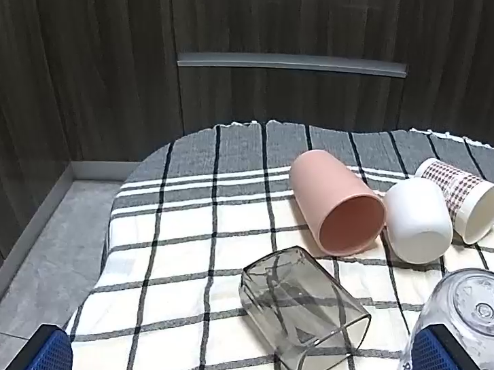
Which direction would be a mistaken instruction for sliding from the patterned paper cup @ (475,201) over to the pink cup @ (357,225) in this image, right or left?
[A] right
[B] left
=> A
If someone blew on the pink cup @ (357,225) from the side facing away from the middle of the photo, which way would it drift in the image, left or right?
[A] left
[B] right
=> A
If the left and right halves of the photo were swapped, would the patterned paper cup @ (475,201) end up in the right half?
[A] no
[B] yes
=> A
